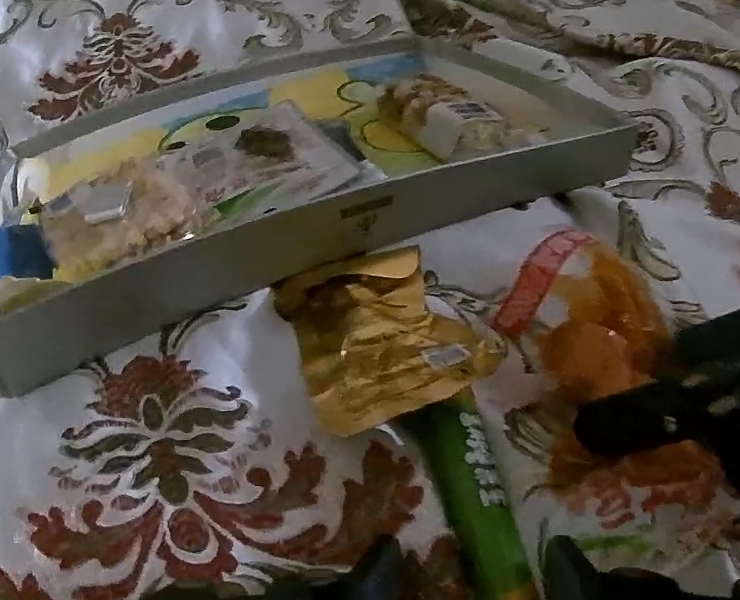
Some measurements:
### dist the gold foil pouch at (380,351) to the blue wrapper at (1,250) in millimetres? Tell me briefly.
Around 203 millimeters, point to point.

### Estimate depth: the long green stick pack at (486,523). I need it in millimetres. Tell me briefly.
Somewhere near 161 millimeters.

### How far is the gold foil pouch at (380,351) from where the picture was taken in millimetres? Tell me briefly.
Around 207 millimeters.

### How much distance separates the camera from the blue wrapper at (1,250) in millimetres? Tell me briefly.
Roughly 251 millimeters.

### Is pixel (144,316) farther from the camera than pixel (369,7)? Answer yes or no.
No

